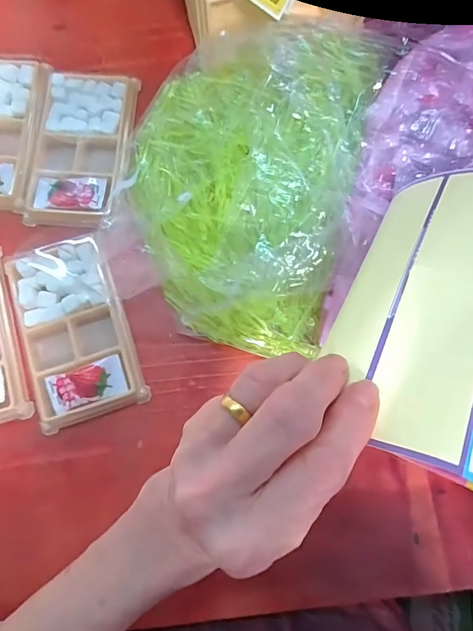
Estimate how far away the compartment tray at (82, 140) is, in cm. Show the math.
Edge pixels: (95, 73), (65, 226)
Physical span: about 12.9 cm
Span in pixels = sqrt((95 - 65)^2 + (226 - 73)^2) = 156 px
Focal length: about 420 px
Depth = focal length * physical span / span in pixels = 420 * 12.9 / 156 = 34.7 cm
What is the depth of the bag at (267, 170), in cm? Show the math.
Edge pixels: (303, 22), (207, 340)
Physical span: about 23.7 cm
Span in pixels = sqrt((303 - 207)^2 + (340 - 22)^2) = 332 px
Depth = focal length * physical span / span in pixels = 420 * 23.7 / 332 = 30.0 cm
